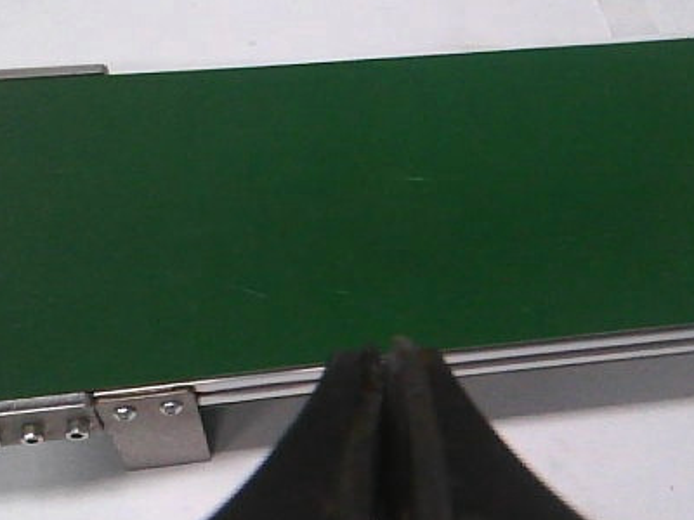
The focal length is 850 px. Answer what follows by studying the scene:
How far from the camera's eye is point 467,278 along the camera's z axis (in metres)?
0.325

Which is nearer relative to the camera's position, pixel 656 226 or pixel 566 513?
pixel 566 513

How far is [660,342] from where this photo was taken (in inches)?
12.65

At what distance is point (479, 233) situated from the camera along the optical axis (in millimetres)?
336

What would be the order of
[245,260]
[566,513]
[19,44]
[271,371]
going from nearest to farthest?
[566,513] < [271,371] < [245,260] < [19,44]

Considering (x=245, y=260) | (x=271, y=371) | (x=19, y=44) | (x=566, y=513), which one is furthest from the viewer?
(x=19, y=44)

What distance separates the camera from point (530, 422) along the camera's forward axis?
37.1cm

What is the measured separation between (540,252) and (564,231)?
0.59 inches

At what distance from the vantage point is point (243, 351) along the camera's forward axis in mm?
307

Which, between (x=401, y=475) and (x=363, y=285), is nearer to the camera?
(x=401, y=475)

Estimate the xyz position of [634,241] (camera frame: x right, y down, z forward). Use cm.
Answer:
(11.5, -0.7, 33.6)

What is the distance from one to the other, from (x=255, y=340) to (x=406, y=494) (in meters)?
0.226

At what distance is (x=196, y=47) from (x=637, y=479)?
1.050 feet

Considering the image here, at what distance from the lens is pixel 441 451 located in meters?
0.086

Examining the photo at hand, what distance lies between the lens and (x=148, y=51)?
47.8 centimetres

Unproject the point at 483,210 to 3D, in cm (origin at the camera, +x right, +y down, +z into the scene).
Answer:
(5.5, -2.0, 34.2)

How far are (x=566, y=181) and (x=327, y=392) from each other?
10.67 inches

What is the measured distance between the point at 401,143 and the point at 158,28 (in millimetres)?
200

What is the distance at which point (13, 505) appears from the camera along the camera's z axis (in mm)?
347

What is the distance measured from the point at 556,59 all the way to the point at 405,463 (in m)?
0.331

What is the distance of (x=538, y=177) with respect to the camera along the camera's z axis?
35.2 centimetres

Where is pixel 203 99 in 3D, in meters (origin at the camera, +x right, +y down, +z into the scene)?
(-0.062, -0.070, 0.370)

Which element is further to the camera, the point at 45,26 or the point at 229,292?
the point at 45,26
